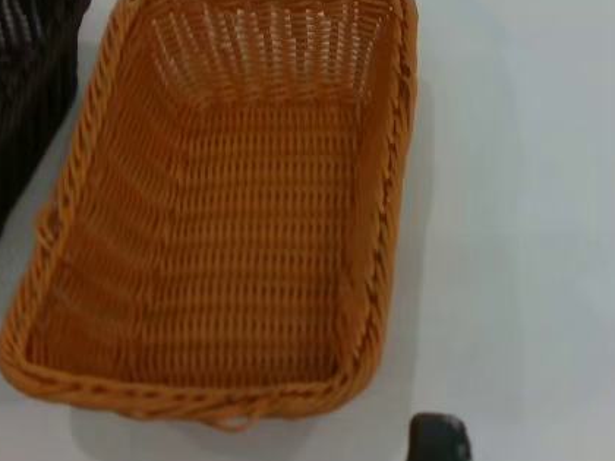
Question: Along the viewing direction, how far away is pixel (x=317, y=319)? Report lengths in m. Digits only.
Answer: 0.524

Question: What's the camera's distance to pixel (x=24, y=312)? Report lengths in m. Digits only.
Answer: 0.463

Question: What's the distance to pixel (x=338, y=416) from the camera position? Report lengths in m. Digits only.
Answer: 0.497

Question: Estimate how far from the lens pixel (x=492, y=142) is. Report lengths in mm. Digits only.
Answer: 581

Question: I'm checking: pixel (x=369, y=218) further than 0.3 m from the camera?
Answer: yes

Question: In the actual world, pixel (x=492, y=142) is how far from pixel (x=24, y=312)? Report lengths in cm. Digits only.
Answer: 30.7

